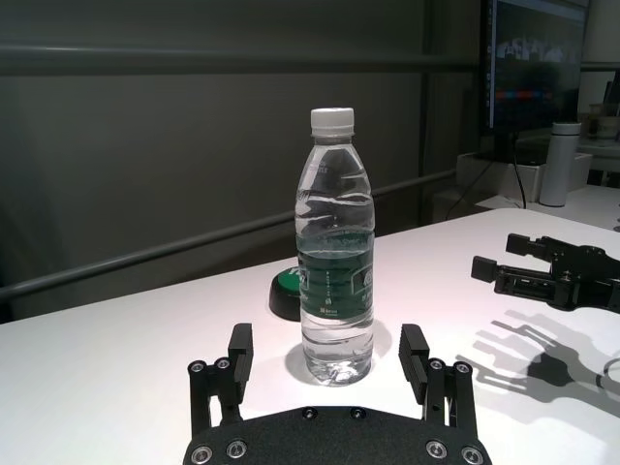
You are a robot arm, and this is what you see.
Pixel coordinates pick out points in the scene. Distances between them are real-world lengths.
| spatial distance the spot at <363, 99> to the spot at <452, 373> | 113.9 centimetres |
| the spot at <515, 191> depth beyond the spot at <452, 373> | 94.3 centimetres |
| camera depth of the spot at <116, 300> | 46.9 centimetres |
| the spot at <349, 138> vs the spot at <615, 181> nearer | the spot at <349, 138> |
| depth reading for the spot at <363, 99> | 117.4 centimetres |
| distance camera to the spot at <348, 106> | 114.6 centimetres |
| true distance the spot at <348, 106> to the spot at <515, 191> | 54.7 centimetres |
| 3D dist the spot at <615, 181> to the spot at <349, 138> | 141.2 centimetres |
